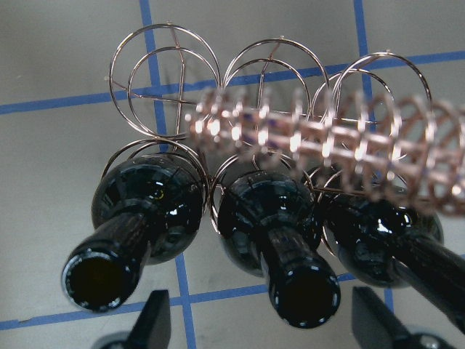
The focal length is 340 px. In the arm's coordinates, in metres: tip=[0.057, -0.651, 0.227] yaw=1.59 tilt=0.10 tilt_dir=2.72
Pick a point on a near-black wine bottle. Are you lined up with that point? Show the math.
Near-black wine bottle: pixel (147, 201)
Spot straight below the gripper: (249, 266)
Gap right in the picture ≈ -0.057 m
Gap up in the picture ≈ 0.045 m
Picture right, in the arm's axes = (cos(yaw), sin(yaw)) = (cos(1.59), sin(1.59)) = (-0.019, 1.000)
Picture up, in the arm's axes = (-sin(yaw), cos(yaw)) = (-1.000, -0.019)
Move = gap right × picture right + gap up × picture up = -0.057 × (-0.019, 1.000) + 0.045 × (-1.000, -0.019) = (-0.044, -0.058) m
Goal = tip + move = (0.057, -0.651) + (-0.044, -0.058) = (0.013, -0.709) m
Distance to move = √((-0.044)² + (-0.058)²) = 0.073 m
Lined up (within 0.02 m)? 0.073 ≥ 0.02, so no
